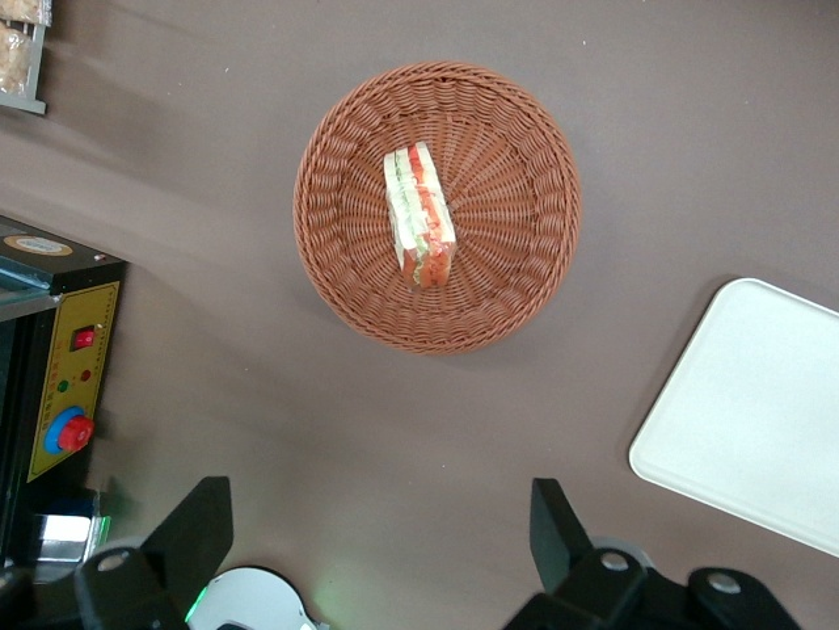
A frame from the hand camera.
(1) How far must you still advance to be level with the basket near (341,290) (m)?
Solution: 0.399 m ahead.
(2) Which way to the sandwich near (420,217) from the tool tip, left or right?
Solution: My answer: right.
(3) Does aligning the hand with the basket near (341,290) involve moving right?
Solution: Nope.
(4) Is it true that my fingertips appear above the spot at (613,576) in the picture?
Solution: Yep.
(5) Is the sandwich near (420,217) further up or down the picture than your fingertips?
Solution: In the picture, the sandwich near (420,217) appears further up.
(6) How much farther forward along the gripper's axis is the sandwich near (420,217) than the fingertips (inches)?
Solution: 12.5 in forward.
